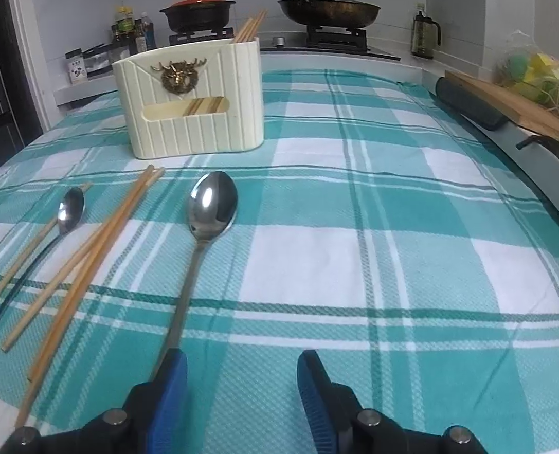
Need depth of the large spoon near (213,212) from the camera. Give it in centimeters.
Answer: Estimated at 23.0 centimeters.
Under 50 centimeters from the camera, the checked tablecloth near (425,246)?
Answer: Yes.
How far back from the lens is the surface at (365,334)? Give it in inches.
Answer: It's 6.4 inches away.
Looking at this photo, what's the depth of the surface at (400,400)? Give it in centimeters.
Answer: 13.0 centimeters, roughly.
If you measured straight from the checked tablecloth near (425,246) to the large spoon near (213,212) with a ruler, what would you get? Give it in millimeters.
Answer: My estimate is 161 millimeters.
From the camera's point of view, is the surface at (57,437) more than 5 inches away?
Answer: No.
